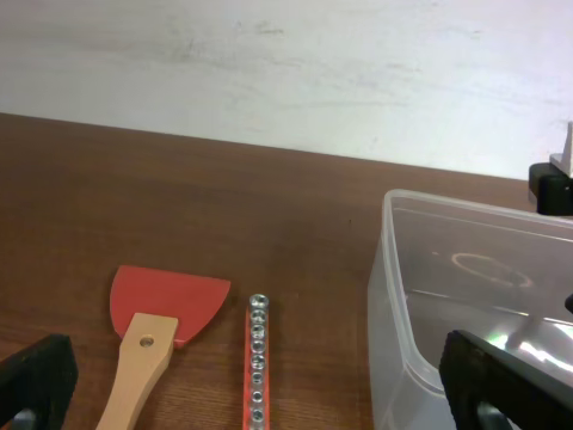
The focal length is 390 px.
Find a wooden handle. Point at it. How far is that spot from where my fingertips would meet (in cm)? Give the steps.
Where the fingertips would meet: pixel (257, 353), depth ≈ 9.5 cm
Wooden handle: pixel (147, 341), depth ≈ 27.5 cm
Forward = object depth - fingertip depth = 27.5 - 9.5 = 18.0 cm
Right of the fingertips ≈ -8.0 cm
Down from the fingertips ≈ 5.5 cm
Straight-line distance = √(forward² + right² + down²) = √(18.0² + (-8.0)² + 5.5²) = 20.5 cm
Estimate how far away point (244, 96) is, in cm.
58.5
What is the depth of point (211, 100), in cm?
59.2
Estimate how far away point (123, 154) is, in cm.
54.7
